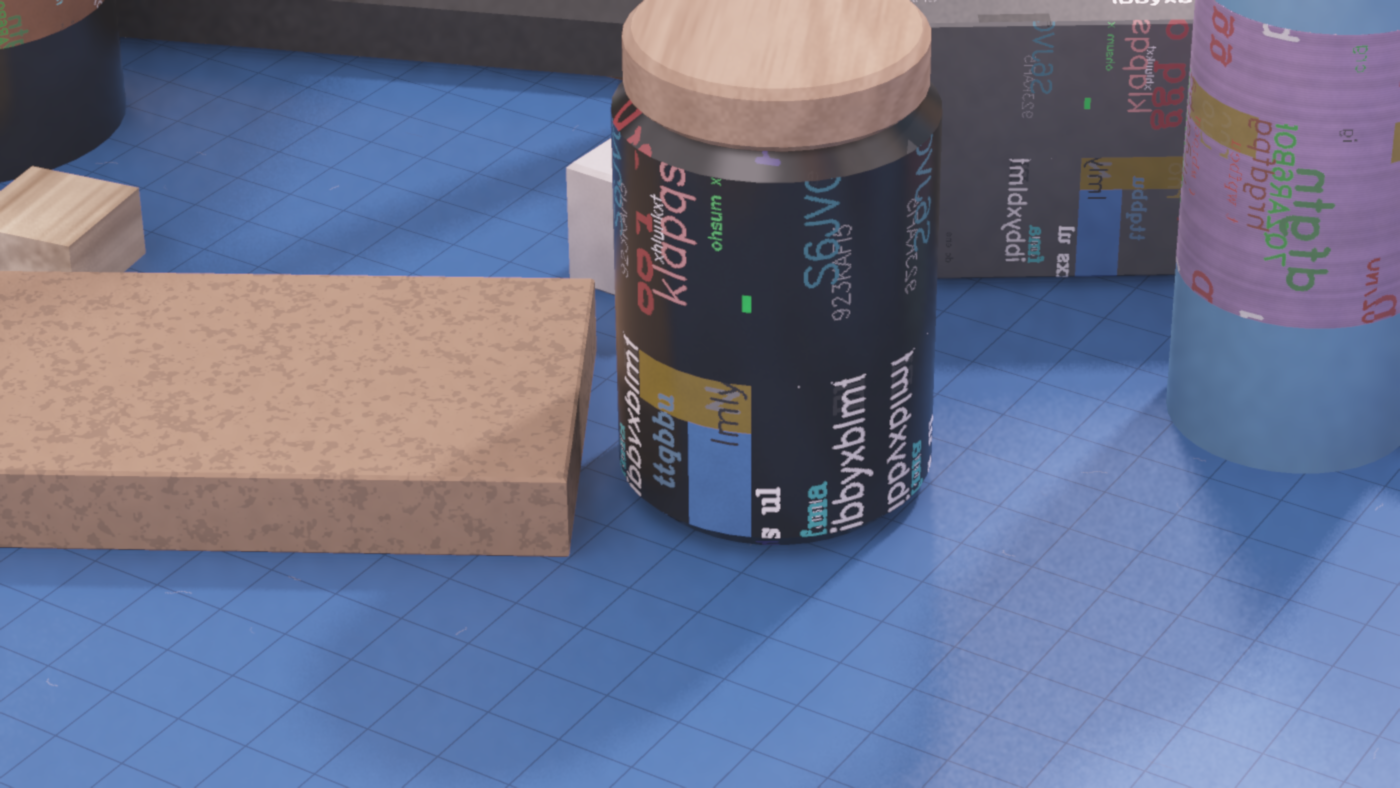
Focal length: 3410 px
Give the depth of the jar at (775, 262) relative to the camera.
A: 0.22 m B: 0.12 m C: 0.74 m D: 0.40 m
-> C
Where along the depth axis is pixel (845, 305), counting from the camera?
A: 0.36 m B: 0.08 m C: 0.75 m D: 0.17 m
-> C
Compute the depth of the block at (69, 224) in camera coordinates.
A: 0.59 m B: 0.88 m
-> B
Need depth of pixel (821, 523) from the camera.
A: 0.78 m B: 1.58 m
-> A
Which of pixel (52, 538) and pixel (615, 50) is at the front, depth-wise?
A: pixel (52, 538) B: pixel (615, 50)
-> A
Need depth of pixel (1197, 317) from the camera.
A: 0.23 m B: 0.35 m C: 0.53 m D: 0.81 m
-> D
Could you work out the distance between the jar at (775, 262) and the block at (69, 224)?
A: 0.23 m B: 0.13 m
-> A
